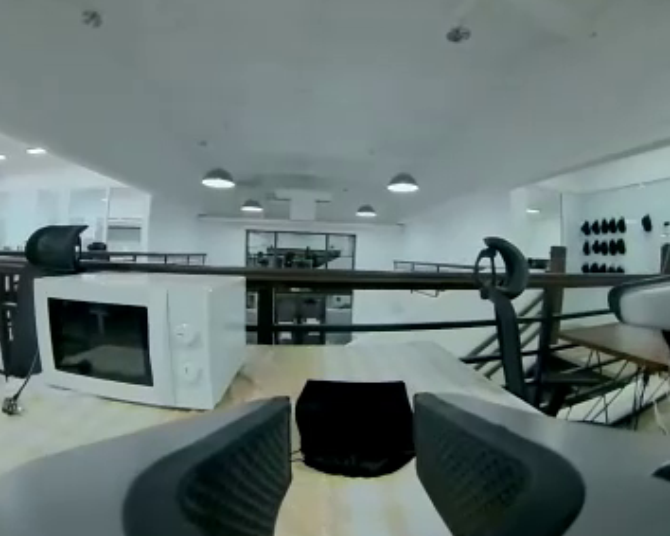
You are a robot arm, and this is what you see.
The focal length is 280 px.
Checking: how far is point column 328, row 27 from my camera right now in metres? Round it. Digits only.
2.4
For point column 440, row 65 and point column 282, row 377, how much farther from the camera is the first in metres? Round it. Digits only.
2.1
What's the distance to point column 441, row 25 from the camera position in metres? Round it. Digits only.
2.2
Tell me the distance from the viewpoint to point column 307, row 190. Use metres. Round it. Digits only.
6.5
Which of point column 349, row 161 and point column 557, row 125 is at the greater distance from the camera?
point column 349, row 161
